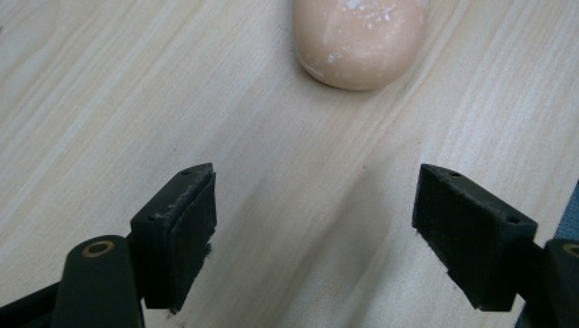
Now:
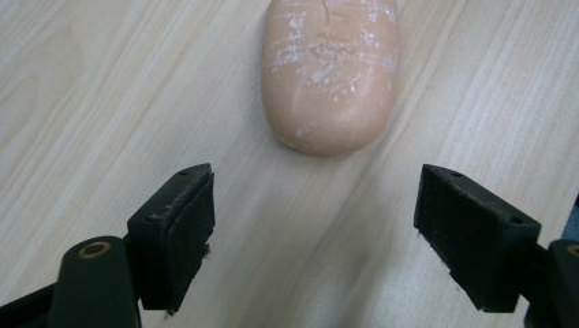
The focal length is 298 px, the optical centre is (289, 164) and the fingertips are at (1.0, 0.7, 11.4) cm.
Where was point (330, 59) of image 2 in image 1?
out of view
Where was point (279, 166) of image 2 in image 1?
[303, 100]
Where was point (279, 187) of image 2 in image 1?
[301, 122]
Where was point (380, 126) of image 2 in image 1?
[409, 59]
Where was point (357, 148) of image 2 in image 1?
[385, 80]
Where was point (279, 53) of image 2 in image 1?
out of view
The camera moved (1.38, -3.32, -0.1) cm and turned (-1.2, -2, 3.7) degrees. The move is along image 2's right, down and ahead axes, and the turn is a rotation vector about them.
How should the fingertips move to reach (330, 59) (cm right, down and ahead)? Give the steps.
In image 1: out of view, so can't triangulate
Estimated depth ~ 11.4 cm
Right of the camera = (x - centre x) * depth / focal length = (330 - 289) * 11.4 / 298 = 1.6 cm
Down from the camera = (y - centre y) * depth / focal length = (59 - 164) * 11.4 / 298 = -4.0 cm
Offset = (right, down, depth) - fingertips = (1.6, -4.0, 11.4) - (1.0, 0.7, 11.4) = (0.6, -4.7, 0.0) cm
Would the fingertips close on that exact spot? no
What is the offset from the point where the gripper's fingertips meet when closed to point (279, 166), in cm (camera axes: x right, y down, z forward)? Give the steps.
In image 1: (303, 100)
Lens distortion: small
With the camera's turn undone = (303, 100) rotated by (1.2, 2, -3.7) degrees = (309, 92)
Parallax in y = 92 - 166 = -74 px
Pixels from centre = 92 - 164 = -72 px
Depth = (focal length * move down - pixels from centre * move ahead) / parallax = (298 * (-3.32) - (-72) * (-0.1)) / (-74) = (-989.36 - 7.2) / (-74) = -996.56 / (-74) = 13.5 cm
Right of the camera = (x - centre x) * depth / focal length = (279 - 289) * 13.5 / 298 = -0.5 cm
Down from the camera = (y - centre y) * depth / focal length = (166 - 164) * 13.5 / 298 = 0.1 cm
Offset = (right, down, depth) - fingertips = (-0.5, 0.1, 13.5) - (1.0, 0.7, 11.4) = (-1.5, -0.6, 2.1) cm
Would the fingertips close on that exact spot? no
